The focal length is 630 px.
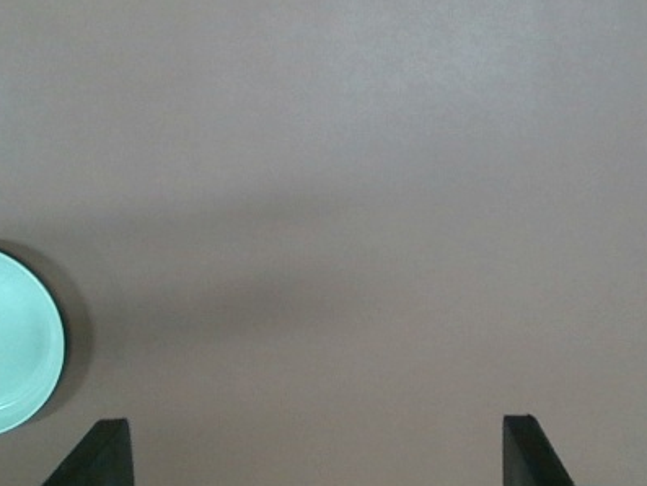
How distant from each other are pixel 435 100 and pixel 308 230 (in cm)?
17.8

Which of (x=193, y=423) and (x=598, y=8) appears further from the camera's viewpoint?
(x=193, y=423)

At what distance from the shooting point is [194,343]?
659mm

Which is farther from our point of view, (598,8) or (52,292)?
(52,292)

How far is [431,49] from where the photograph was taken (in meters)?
0.587

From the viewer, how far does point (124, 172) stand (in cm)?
62.1

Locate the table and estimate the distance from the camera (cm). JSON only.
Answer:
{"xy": [316, 462], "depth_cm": 68.5}

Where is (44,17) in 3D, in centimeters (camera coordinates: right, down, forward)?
(-26.1, -21.2, 59.0)

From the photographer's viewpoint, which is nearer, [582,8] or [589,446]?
[582,8]

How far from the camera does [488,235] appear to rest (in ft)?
2.056

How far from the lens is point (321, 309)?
0.648 m

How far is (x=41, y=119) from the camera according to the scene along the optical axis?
61.2 centimetres

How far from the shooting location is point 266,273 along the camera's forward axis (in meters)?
0.641

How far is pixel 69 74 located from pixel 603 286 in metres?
0.569

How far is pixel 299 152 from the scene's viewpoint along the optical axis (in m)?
0.613

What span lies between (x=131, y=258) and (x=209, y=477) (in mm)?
247

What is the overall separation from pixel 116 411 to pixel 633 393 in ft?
1.778

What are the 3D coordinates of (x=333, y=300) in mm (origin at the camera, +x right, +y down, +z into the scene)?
(11, 58, 645)
